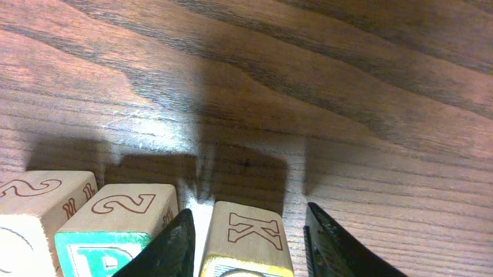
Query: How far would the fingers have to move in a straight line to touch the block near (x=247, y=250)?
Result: It measures 1.5 cm.
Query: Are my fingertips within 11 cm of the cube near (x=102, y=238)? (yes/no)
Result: yes
